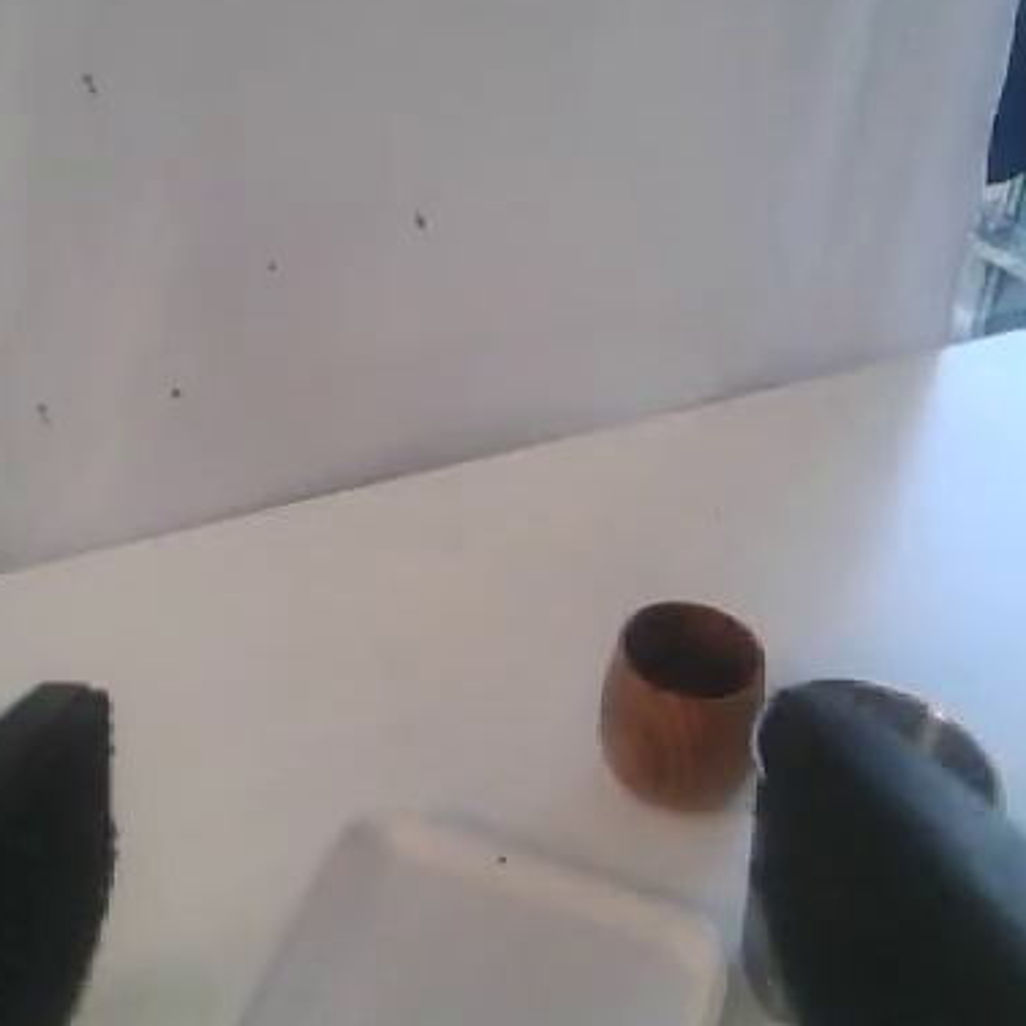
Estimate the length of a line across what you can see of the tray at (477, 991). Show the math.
True size ≈ 18.6 cm
Opposite edges: (270, 966), (725, 966)
Size in the image = 725 - 270 = 455 px
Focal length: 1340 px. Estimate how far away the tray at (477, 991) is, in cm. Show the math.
Depth = focal length · true size / size in the image = 1340 · 18.6 / 455 = 54.8 cm
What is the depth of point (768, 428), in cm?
90.0
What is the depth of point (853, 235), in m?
0.900
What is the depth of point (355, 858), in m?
0.598
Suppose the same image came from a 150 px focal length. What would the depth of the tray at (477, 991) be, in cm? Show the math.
Depth = focal length · true size / size in the image = 150 · 18.6 / 455 = 6.1 cm
